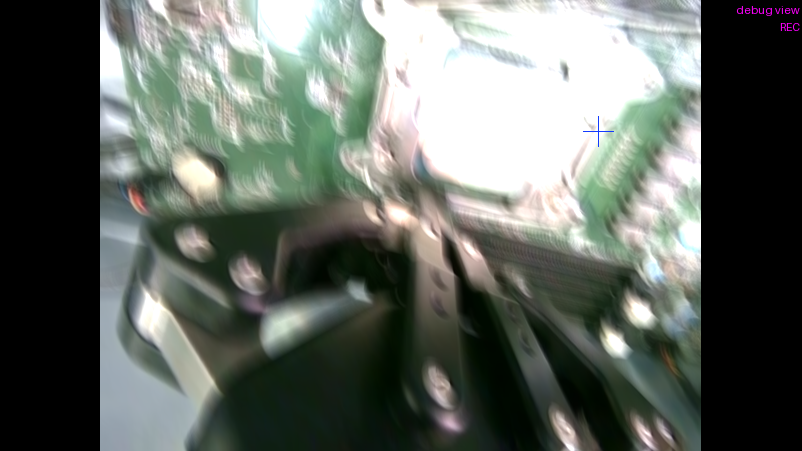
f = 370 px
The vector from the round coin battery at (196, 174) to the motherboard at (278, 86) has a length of 0.06 meters.
